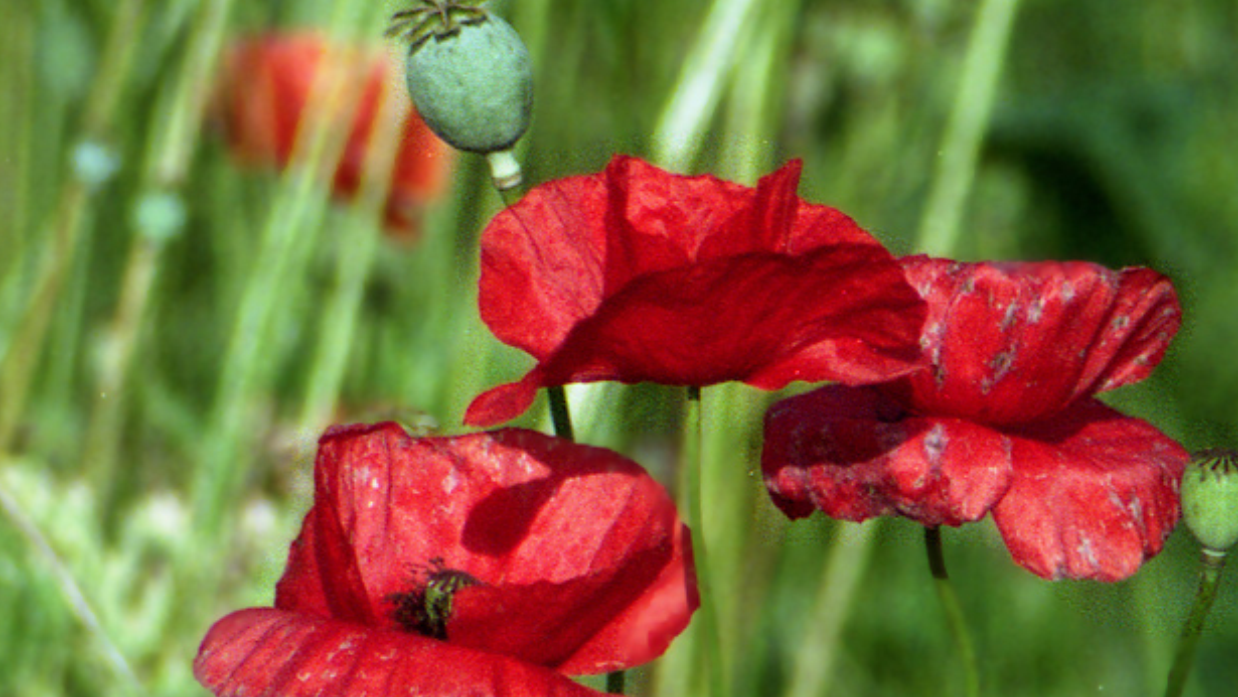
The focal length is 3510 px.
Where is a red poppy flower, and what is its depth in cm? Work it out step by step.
Location: (468, 599)
Endpoints: (210, 629), (693, 587)
Size in pixels = sqrt((693 - 210)^2 + (629 - 587)^2) = 485 px
Actual size ≈ 7.1 cm
Depth = focal length * actual size / size in pixels = 3510 * 7.1 / 485 = 51.4 cm
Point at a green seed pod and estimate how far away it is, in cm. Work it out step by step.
Location: (468, 69)
Endpoints: (435, 1), (502, 148)
Size in pixels = sqrt((502 - 435)^2 + (148 - 1)^2) = 162 px
Actual size ≈ 2.4 cm
Depth = focal length * actual size / size in pixels = 3510 * 2.4 / 162 = 52.0 cm
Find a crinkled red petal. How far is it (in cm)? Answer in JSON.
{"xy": [423, 693], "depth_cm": 49.3}
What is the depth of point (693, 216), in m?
0.506
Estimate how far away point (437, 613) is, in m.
0.514
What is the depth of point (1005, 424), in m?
0.539
